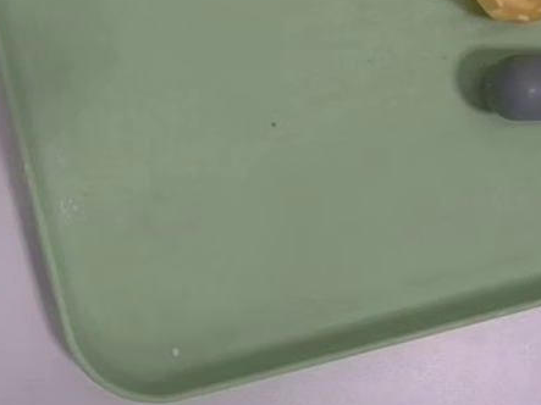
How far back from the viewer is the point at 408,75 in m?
0.296

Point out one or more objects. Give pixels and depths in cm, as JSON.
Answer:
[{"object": "green tray", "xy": [177, 221], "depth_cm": 28.2}]

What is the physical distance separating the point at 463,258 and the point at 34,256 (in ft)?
0.524

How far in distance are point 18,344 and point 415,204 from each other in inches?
6.07

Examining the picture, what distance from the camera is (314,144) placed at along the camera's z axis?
291mm

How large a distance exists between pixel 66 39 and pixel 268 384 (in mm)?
145

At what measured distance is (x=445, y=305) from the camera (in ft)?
1.007

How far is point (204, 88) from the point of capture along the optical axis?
0.920 ft

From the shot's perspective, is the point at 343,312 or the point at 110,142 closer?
the point at 110,142

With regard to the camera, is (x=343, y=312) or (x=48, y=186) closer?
(x=48, y=186)

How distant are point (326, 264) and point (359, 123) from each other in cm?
5.3

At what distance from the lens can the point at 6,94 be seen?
10.41 inches

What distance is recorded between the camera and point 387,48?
0.294 m

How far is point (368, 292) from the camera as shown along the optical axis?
0.984ft

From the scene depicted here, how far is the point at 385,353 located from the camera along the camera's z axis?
304mm

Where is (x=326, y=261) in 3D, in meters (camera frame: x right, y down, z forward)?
(0.020, 0.022, 0.295)

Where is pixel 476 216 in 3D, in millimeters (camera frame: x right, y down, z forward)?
(77, 5, 307)
